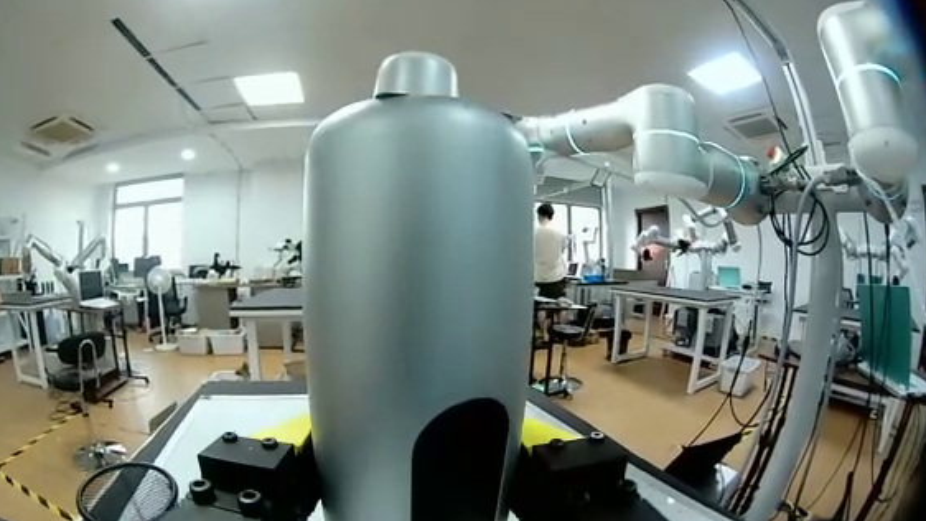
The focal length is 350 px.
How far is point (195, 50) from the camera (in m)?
1.751
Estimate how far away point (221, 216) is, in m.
4.699
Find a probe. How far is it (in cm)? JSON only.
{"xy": [419, 317], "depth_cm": 6.8}
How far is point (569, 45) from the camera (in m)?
2.003
